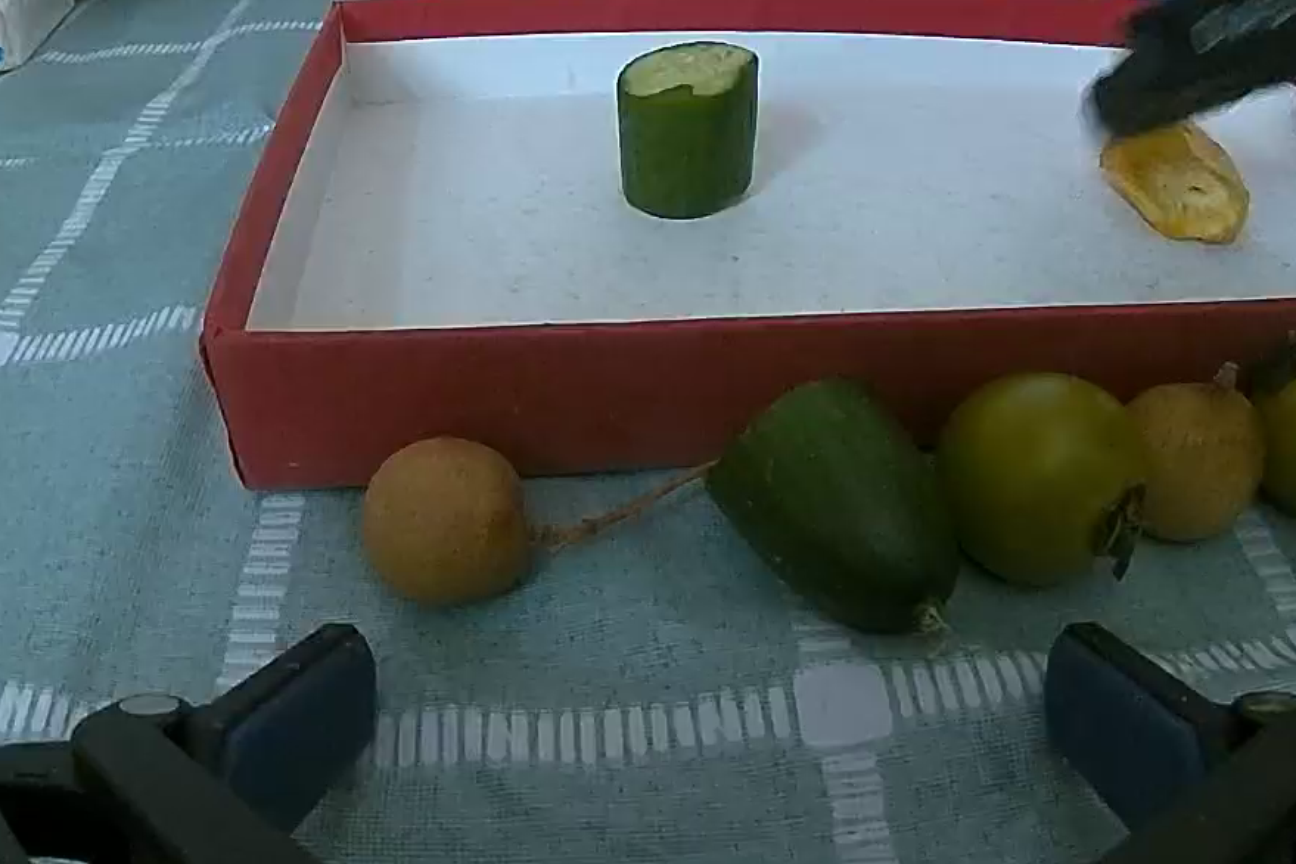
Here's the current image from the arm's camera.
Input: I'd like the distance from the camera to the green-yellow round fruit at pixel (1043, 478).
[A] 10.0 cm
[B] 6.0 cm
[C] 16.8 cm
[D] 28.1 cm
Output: C
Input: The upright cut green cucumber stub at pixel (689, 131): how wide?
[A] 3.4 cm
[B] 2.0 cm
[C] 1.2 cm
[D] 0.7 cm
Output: A
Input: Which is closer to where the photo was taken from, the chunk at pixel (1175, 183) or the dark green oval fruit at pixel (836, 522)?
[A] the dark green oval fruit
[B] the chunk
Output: A
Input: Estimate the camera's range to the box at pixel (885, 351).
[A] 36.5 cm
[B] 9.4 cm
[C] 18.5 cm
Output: C
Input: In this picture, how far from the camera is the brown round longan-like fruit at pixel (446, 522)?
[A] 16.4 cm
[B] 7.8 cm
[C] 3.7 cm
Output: A
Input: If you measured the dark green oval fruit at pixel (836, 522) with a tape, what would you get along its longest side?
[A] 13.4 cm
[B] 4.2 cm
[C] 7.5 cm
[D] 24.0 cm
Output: B
